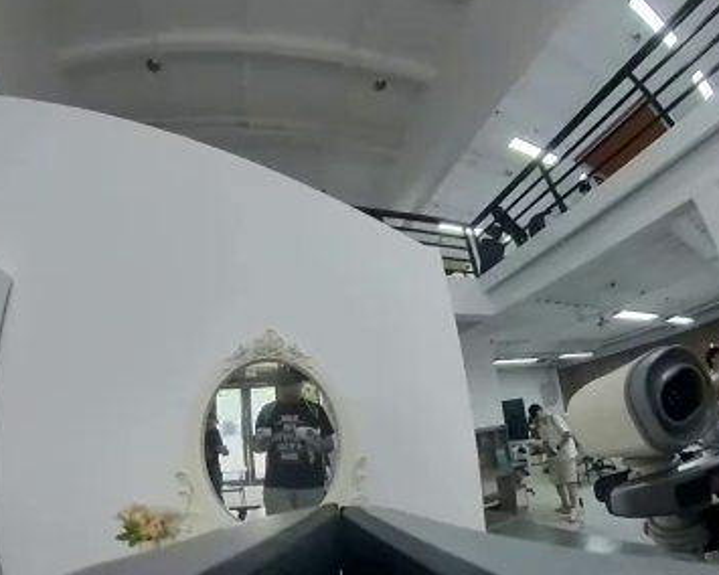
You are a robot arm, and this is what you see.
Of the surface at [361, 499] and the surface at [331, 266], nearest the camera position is the surface at [361, 499].
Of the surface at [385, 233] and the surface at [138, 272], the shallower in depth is the surface at [138, 272].
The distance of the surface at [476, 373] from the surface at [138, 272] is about 4.9 m.
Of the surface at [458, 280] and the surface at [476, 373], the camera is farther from the surface at [476, 373].
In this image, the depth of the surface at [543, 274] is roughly 3.3 m.
